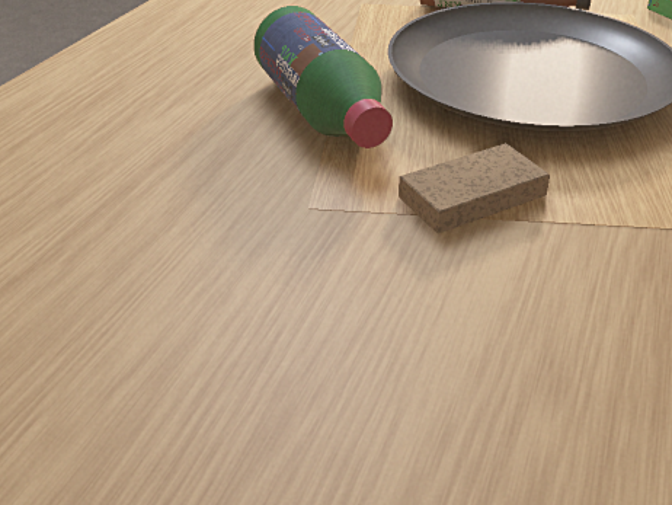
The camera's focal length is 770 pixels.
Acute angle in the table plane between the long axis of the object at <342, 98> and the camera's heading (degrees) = 23
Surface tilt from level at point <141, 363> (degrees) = 0
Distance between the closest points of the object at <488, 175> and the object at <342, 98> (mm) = 40
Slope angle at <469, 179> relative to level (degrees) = 0
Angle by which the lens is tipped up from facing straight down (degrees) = 52
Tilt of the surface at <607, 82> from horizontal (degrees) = 0
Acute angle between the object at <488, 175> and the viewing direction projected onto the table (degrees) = 63
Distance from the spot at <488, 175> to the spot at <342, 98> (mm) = 110
